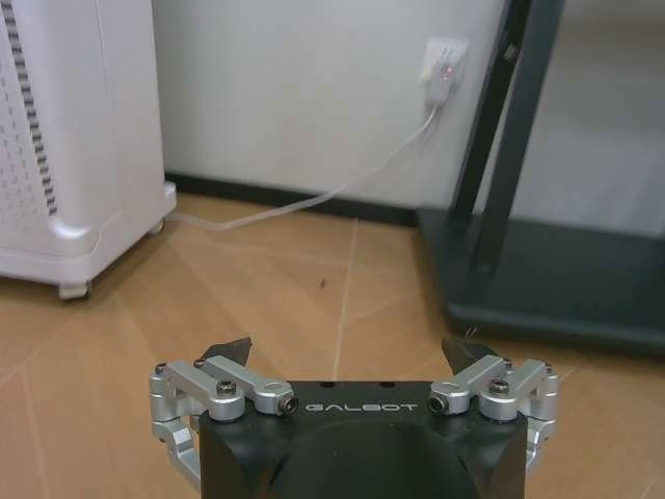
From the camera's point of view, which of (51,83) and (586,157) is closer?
(51,83)

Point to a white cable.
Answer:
(314, 201)

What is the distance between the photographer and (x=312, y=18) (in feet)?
2.70

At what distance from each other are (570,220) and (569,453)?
63.4cm

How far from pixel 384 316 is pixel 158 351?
0.35 metres

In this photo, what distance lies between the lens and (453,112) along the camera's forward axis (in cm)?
87.9

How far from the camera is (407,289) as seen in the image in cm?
76.5

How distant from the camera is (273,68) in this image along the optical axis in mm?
875

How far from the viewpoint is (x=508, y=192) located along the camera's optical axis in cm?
63.5

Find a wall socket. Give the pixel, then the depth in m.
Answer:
[446, 64], 0.815 m

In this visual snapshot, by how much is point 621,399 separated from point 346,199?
65.1cm

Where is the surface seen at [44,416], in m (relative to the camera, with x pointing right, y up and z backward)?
(-0.312, -0.180, -0.443)

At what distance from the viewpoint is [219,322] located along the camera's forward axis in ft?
2.03

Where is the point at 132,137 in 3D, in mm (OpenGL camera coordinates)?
(-310, 183, -640)

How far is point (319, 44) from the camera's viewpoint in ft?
2.77

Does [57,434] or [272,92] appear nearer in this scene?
[57,434]

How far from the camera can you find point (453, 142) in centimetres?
90.7

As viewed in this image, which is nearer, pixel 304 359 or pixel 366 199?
pixel 304 359

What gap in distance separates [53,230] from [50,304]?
143 mm
